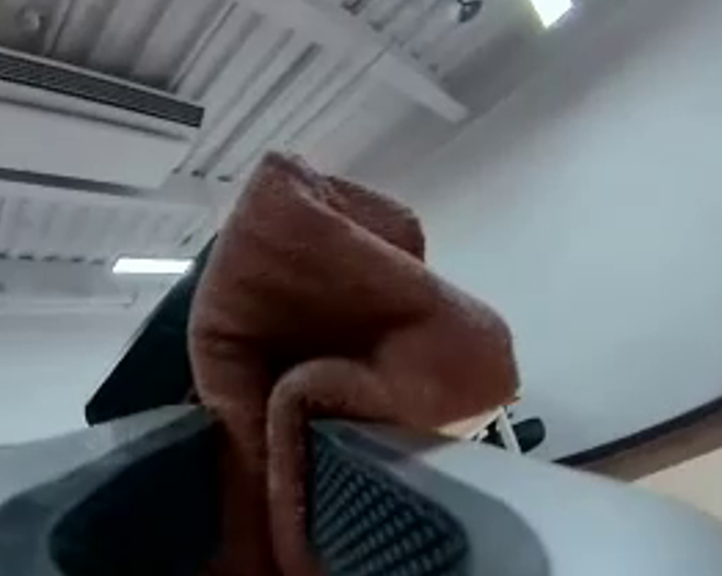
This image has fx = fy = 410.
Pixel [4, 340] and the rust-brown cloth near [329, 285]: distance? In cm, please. 401.3 cm or so.
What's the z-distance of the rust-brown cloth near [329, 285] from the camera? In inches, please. It's 4.2 in away.
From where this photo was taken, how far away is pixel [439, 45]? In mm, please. About 2676 mm from the camera.
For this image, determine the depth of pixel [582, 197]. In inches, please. It's roughly 110.3 in from the lens.
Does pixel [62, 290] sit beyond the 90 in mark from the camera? yes
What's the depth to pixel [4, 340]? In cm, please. About 276.1 cm.
